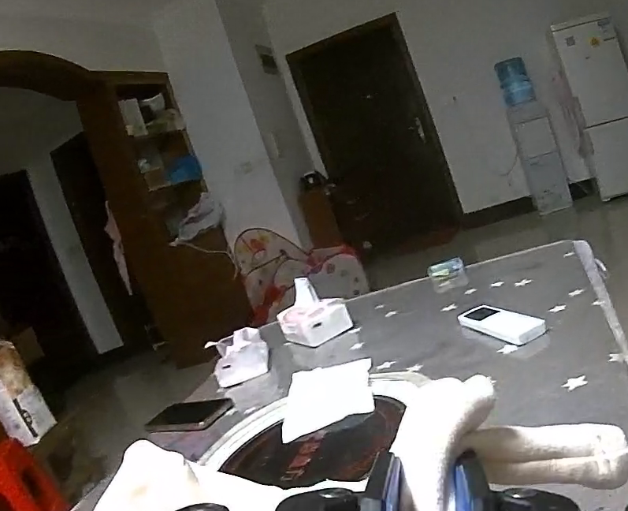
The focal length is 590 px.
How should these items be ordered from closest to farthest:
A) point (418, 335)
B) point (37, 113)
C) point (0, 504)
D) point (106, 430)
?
point (418, 335)
point (0, 504)
point (106, 430)
point (37, 113)

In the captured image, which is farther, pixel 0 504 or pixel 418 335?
pixel 0 504

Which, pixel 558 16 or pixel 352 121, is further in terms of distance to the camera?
pixel 352 121

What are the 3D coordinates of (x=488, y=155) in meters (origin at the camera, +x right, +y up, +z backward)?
(1.440, 0.863, -4.752)

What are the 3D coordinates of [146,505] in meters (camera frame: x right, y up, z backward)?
(-0.081, -0.111, -0.245)

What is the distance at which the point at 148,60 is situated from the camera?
4314 mm

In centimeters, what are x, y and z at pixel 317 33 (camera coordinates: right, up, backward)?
(-2.4, 196.0, -494.0)

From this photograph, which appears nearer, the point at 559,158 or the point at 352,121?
the point at 559,158

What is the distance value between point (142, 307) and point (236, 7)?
2.54m

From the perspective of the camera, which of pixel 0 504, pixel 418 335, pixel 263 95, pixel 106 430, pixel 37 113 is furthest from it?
pixel 263 95

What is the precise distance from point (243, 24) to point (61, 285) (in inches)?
110.46

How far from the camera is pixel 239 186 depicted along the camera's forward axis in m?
4.55

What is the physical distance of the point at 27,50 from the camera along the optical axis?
3107 millimetres

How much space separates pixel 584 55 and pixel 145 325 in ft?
13.30

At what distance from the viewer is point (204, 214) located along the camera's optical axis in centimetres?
448.9

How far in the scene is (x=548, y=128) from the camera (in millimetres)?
4471

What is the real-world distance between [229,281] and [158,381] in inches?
37.76

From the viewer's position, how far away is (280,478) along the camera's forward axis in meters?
0.57

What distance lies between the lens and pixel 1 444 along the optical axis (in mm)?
2002

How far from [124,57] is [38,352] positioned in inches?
95.70

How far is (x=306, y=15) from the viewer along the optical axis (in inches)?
193.70

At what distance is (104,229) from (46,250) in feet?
2.37

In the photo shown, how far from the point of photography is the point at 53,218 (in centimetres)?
506.3
